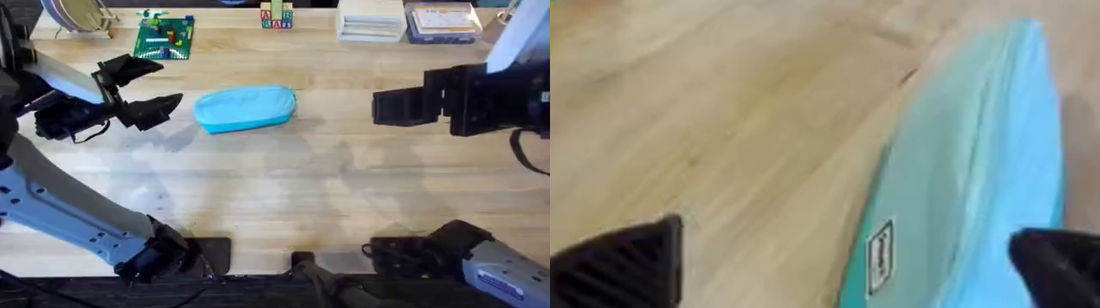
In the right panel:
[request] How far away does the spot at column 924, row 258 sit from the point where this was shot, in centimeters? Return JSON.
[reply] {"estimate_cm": 28.4}
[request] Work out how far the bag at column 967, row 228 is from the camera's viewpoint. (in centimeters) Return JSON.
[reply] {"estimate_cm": 26.6}
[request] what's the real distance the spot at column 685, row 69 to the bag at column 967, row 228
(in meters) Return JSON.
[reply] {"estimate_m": 0.253}
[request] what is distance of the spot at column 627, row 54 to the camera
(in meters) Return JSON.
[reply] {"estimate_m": 0.461}
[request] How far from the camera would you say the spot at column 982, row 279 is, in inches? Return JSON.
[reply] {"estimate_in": 10.3}
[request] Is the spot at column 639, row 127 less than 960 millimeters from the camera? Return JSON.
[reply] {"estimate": true}
